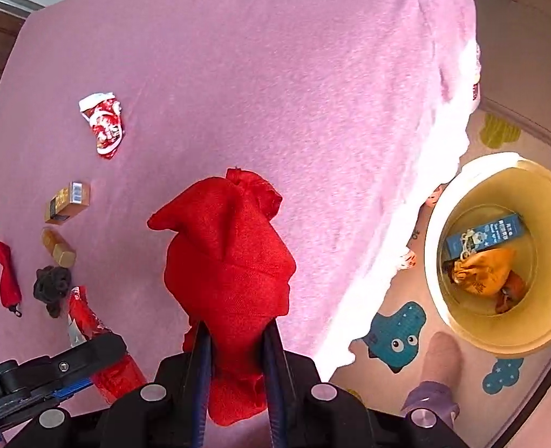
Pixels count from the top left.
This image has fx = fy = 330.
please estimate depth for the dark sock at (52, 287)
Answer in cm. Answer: Looks like 43.8 cm.
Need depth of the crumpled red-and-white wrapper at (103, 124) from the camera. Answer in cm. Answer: Roughly 40.3 cm.
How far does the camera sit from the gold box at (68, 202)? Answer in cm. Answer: 43.0 cm.
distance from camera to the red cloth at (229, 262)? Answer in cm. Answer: 10.5 cm or so.
